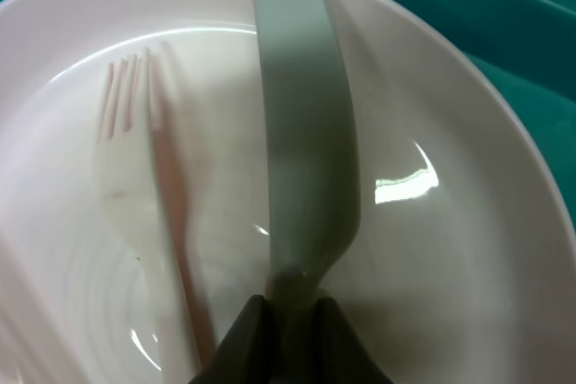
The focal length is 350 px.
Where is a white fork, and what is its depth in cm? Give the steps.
Location: (138, 171)
Edges: (115, 226), (185, 212)
Apparent size = sqrt((185 - 115)^2 + (226 - 212)^2) = 71 px
Real size ≈ 2.2 cm
Depth = focal length * real size / apparent size = 350 * 2.2 / 71 = 10.8 cm
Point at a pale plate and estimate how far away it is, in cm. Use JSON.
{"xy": [458, 282], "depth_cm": 9.1}
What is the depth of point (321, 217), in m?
0.10
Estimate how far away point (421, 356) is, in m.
0.09
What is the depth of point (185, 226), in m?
0.10
